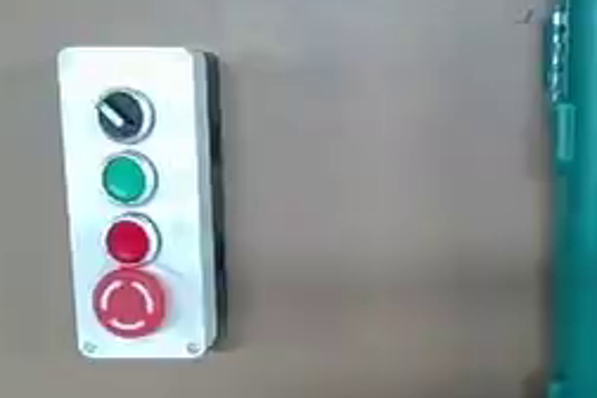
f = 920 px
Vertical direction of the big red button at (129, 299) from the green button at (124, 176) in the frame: down
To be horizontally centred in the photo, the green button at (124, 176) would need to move right.
